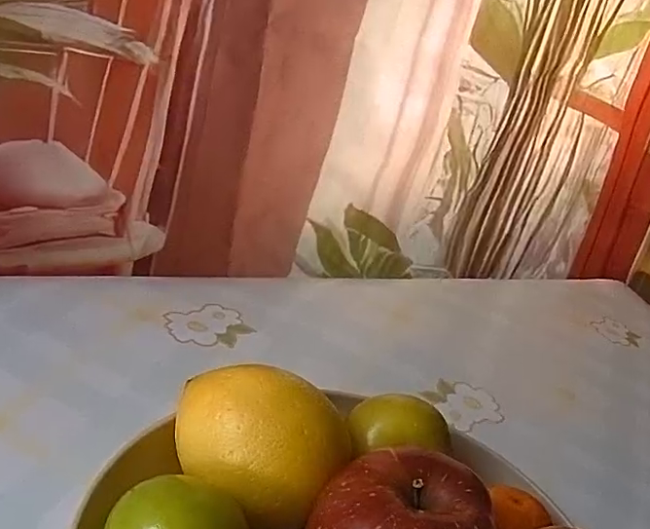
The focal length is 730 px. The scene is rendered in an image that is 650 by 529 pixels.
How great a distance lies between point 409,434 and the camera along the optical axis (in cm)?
25.3

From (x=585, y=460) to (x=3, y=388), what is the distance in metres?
0.29

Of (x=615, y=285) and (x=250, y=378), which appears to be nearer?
(x=250, y=378)

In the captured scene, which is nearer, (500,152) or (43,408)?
(43,408)

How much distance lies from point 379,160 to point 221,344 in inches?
10.04

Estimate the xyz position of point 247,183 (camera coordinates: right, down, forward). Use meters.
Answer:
(-0.054, -0.059, 0.523)

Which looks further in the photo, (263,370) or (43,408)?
(43,408)

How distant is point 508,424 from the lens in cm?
36.1

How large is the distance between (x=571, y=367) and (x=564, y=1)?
29.0 cm

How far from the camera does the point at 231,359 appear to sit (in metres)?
0.34

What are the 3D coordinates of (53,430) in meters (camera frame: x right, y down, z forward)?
(-0.107, 0.064, 0.268)

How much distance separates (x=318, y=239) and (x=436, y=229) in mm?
107

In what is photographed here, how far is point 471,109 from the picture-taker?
0.56 meters

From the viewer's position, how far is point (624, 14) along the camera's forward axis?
0.56 metres

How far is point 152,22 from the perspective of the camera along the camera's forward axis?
1.385ft

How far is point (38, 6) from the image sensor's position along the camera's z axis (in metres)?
0.38

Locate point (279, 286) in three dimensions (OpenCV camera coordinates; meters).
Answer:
(-0.026, 0.013, 0.422)

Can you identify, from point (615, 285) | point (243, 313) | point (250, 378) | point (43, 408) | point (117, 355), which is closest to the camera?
point (250, 378)

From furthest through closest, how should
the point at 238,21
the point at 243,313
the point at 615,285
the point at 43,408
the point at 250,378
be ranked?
1. the point at 615,285
2. the point at 238,21
3. the point at 243,313
4. the point at 43,408
5. the point at 250,378

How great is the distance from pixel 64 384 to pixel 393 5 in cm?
34.3

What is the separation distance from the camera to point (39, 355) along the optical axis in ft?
1.00

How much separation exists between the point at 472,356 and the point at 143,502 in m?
0.26

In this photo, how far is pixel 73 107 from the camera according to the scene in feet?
1.40
